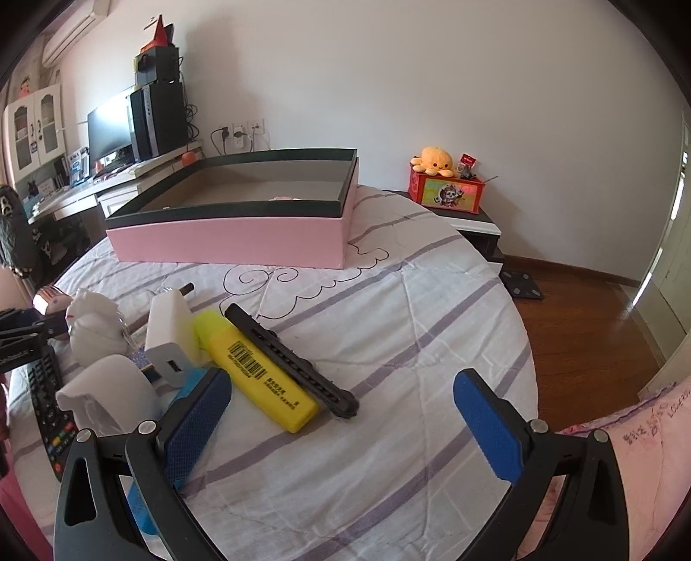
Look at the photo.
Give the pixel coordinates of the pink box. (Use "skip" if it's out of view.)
(229, 242)
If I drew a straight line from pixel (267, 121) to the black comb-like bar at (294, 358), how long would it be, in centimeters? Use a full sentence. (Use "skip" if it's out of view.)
The actual distance between pixel (267, 121) and the black comb-like bar at (294, 358) is close to 134.2 cm.
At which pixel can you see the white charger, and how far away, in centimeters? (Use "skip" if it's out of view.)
(171, 337), 12.1 cm
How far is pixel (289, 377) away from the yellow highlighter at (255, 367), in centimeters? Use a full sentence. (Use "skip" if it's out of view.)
From pixel (289, 377) to the yellow highlighter at (255, 367) it is 2.0 cm.
